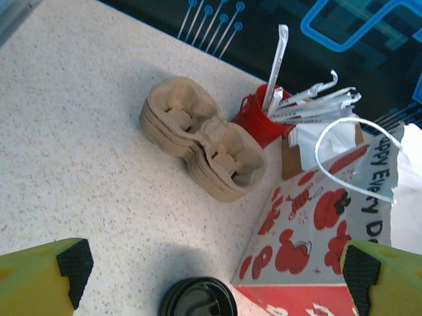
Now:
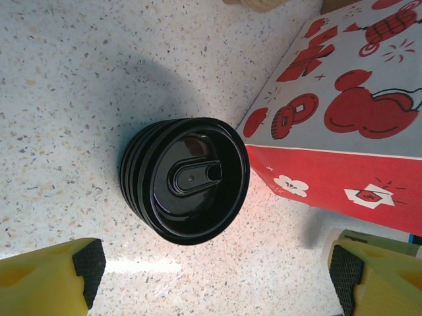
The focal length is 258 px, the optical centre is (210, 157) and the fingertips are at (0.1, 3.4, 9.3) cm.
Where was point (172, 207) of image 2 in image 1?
out of view
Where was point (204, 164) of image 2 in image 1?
[207, 305]
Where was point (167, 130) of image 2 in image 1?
[180, 288]
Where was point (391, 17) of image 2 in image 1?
[301, 194]
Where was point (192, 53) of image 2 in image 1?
[196, 232]
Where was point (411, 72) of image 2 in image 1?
[306, 231]
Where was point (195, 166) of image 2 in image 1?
[201, 307]
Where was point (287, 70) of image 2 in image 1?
[262, 225]
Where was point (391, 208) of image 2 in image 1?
out of view
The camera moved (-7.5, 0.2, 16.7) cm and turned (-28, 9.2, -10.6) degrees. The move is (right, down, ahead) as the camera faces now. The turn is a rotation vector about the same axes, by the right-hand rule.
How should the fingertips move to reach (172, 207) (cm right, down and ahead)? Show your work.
In image 1: out of view, so can't triangulate
Estimated depth ~ 18.5 cm
Right of the camera = (x - centre x) * depth / focal length = (172 - 210) * 18.5 / 258 = -2.7 cm
Down from the camera = (y - centre y) * depth / focal length = (207 - 157) * 18.5 / 258 = 3.6 cm
Offset = (right, down, depth) - fingertips = (-2.7, 3.6, 18.5) - (0.1, 3.4, 9.3) = (-2.8, 0.2, 9.2) cm
If I closed now, would that point be between the fingertips? no
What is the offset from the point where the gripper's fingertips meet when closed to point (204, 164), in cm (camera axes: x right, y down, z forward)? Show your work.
In image 1: (207, 305)
Lens distortion: small
Without the rotation = (207, 305) rotated by (28, -9.2, 10.6) degrees = (154, 161)
Shift in x = 154 - 204 = -50 px
Pixels from centre = 154 - 210 = -56 px
Depth = (focal length * move right - pixels from centre * move ahead) / shift = (258 * (-7.5) - (-56) * 16.7) / (-50) = (-1935 - (-935.2)) / (-50) = -999.8 / (-50) = 20.0 cm
Right of the camera = (x - centre x) * depth / focal length = (204 - 210) * 20.0 / 258 = -0.5 cm
Down from the camera = (y - centre y) * depth / focal length = (164 - 157) * 20.0 / 258 = 0.5 cm
Offset = (right, down, depth) - fingertips = (-0.5, 0.5, 20.0) - (0.1, 3.4, 9.3) = (-0.6, -2.9, 10.7) cm
If I closed now, would that point be between the fingertips? no
